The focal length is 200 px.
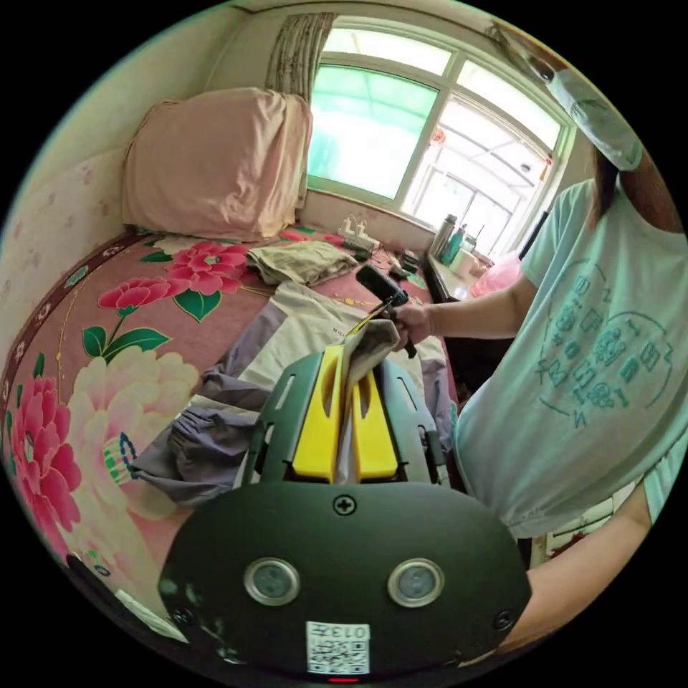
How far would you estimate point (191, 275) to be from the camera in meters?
0.662

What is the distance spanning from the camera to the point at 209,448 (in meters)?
0.278

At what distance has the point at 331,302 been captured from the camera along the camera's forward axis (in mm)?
722

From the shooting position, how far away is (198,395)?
356 millimetres

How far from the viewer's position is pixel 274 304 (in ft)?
2.072

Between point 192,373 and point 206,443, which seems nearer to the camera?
point 206,443

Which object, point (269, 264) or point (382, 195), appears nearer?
point (269, 264)

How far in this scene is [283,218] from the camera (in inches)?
45.50

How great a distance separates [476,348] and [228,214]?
1676mm

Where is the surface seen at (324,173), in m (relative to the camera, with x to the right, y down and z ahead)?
(-0.175, -1.422, 1.284)

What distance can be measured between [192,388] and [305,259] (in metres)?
0.627

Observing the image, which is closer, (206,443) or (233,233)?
(206,443)

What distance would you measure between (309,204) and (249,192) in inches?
22.54

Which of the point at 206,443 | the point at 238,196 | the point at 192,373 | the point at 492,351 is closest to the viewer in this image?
the point at 206,443

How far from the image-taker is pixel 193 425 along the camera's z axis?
28.2 centimetres

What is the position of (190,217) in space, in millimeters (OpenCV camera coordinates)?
(-863, -725, 778)

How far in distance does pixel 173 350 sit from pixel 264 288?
403 mm

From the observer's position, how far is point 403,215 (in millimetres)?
1359

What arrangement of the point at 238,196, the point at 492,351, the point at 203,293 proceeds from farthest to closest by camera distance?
the point at 492,351 → the point at 238,196 → the point at 203,293

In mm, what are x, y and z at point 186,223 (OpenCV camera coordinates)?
(-899, -707, 796)

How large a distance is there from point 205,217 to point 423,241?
4.882ft

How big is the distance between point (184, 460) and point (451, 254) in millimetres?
1723

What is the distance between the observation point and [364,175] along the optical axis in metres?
1.273
